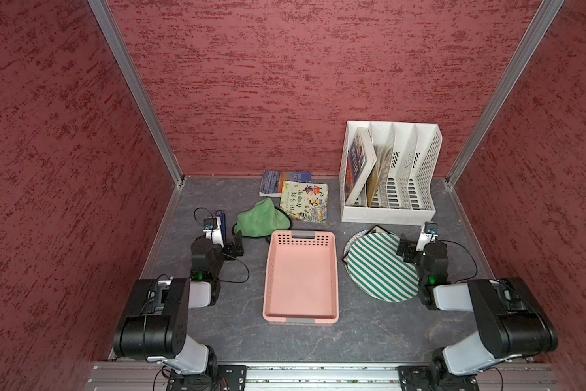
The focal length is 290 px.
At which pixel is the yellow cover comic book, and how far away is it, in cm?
(379, 174), 92.2 cm
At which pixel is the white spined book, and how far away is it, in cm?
(362, 159), 95.5 cm
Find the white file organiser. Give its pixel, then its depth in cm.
(389, 172), 105.2 cm
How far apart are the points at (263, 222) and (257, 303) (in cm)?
28.4
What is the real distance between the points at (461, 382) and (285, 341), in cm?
45.5
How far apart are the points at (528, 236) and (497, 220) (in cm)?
14.4
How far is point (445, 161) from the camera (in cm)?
120.3
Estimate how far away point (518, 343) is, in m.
0.448
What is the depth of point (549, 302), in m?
0.784
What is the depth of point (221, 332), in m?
0.835
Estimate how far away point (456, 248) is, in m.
1.019
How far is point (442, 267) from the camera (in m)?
0.723
